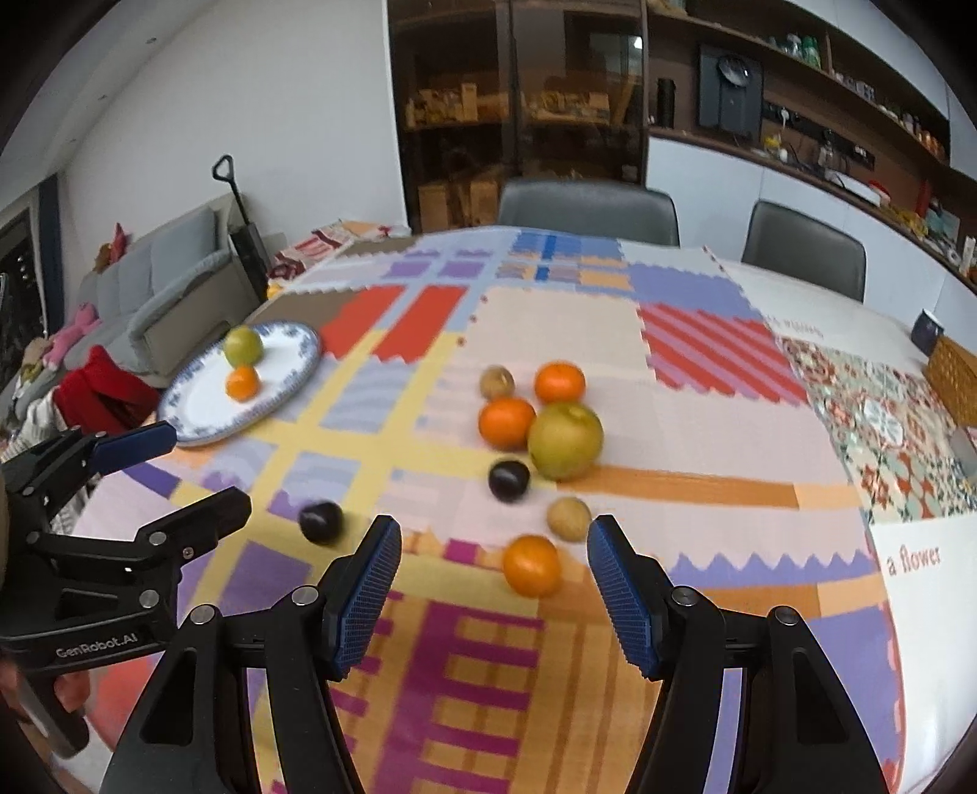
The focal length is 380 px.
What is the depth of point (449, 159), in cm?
116.1
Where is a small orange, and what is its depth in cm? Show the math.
Pixel: (561, 382)
Edge pixels: (534, 383), (585, 380)
Apparent size = √((585 - 534)² + (383 - 380)²) = 51 px
True size ≈ 3.8 cm
Depth = focal length · true size / apparent size = 380 · 3.8 / 51 = 28.3 cm
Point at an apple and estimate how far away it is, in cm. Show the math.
Pixel: (565, 433)
Edge pixels: (565, 402), (565, 479)
Apparent size = 479 - 402 = 77 px
True size ≈ 4.8 cm
Depth = focal length · true size / apparent size = 380 · 4.8 / 77 = 23.7 cm
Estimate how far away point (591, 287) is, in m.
0.462
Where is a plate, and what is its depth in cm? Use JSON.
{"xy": [195, 404], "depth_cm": 32.3}
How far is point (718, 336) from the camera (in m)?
0.373
